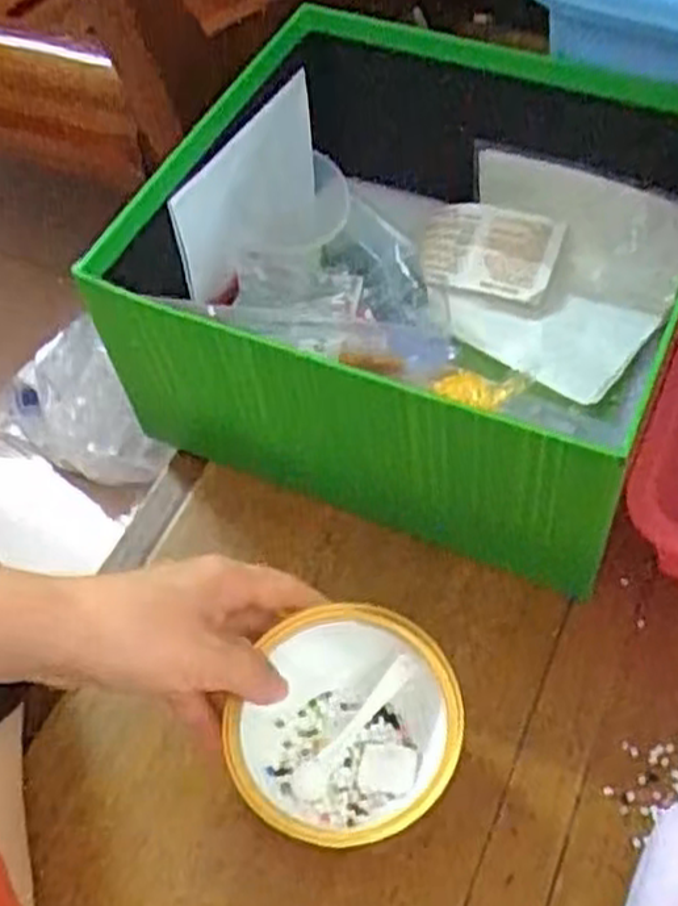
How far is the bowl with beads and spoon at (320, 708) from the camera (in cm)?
42.8
